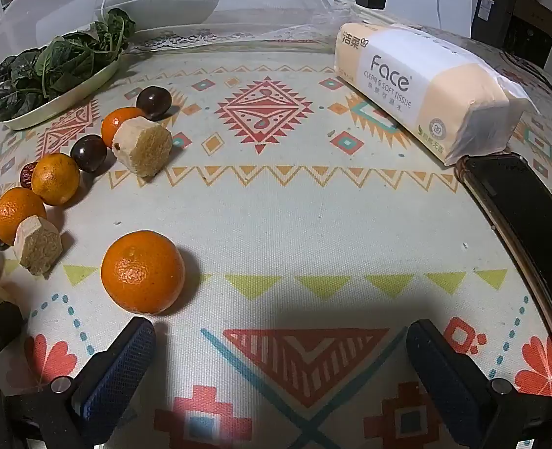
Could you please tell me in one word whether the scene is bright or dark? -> Bright
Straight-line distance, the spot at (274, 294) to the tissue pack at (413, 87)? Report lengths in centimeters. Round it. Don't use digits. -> Fifteen centimetres
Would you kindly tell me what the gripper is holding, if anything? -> Nothing; it's empty.
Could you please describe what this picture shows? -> A gripper's two dark fingers reach over a table with a colourful geometric-patterned covering, where there are round orange items, dark round items, pale chunky pieces, leafy greens in a dish, a tissue pack and a dark phone-like device.
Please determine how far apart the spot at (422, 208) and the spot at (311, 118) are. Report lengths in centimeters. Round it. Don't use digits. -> Ten centimetres
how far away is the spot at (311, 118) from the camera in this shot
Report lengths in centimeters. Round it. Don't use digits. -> Twenty centimetres
